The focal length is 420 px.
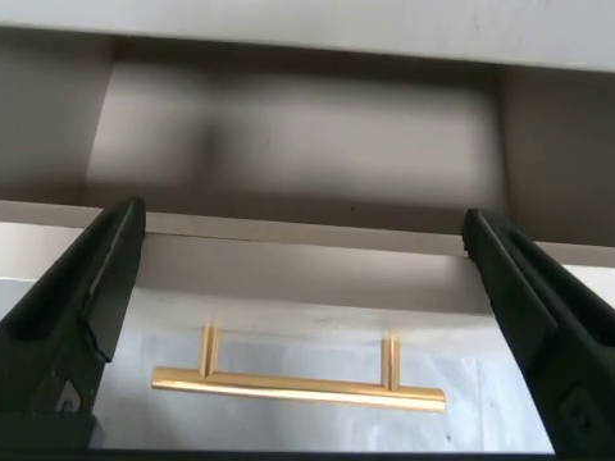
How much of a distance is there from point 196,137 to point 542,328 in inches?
9.17

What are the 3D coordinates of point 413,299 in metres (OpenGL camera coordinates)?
(0.030, -0.020, -0.125)

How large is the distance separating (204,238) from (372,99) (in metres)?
0.206

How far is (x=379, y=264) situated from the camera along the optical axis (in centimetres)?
12.6

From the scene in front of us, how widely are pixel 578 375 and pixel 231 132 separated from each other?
0.778 feet

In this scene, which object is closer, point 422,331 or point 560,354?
point 560,354

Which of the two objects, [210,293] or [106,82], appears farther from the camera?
[106,82]

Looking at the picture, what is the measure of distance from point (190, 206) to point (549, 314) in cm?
21.1

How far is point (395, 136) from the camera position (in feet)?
0.948

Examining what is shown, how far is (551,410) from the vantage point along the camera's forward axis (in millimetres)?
92

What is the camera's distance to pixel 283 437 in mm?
238

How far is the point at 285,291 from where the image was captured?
12.3cm

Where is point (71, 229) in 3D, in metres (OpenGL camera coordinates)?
(-0.070, 0.000, -0.119)

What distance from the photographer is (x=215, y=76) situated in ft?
0.939

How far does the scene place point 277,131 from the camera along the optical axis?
279mm

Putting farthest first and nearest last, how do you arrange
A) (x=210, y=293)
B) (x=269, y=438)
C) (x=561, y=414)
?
(x=269, y=438) → (x=210, y=293) → (x=561, y=414)

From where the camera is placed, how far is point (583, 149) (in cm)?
22.1

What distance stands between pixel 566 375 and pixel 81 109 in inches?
10.42

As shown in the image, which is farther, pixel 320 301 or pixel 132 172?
pixel 132 172

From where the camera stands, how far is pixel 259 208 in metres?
0.265

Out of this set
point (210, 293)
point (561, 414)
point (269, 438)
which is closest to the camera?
point (561, 414)

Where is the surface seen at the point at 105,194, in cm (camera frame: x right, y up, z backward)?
(-12.7, 2.3, -25.5)

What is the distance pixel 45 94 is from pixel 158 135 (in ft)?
0.238
